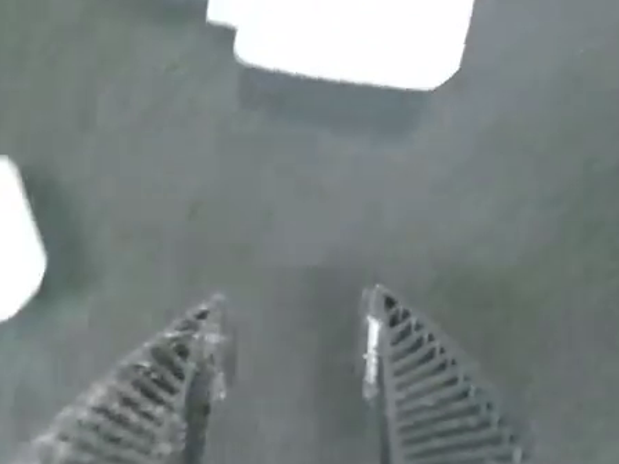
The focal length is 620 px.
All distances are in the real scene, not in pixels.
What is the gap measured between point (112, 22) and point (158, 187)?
0.133ft

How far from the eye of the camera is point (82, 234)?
0.157m

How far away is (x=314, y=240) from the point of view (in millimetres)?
166

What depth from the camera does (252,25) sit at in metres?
0.152

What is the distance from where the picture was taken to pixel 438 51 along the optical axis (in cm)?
15.5

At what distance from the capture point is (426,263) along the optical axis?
6.72 inches

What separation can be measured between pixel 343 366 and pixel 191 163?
0.069 metres

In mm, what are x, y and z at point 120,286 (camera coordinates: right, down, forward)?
(-49, 14, 161)

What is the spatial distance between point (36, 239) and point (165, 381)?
0.064m

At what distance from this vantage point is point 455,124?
166 millimetres

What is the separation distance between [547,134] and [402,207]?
0.145 ft

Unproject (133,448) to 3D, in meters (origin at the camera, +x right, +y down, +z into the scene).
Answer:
(-0.026, 0.032, 0.091)

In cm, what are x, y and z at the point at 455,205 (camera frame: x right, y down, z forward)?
(4.0, -0.7, 16.9)

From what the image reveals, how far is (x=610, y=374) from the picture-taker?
7.21 inches

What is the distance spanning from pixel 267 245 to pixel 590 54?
10.0 centimetres

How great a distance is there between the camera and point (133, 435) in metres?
0.093

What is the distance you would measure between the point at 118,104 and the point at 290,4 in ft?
0.159

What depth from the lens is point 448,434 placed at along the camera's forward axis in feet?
0.307
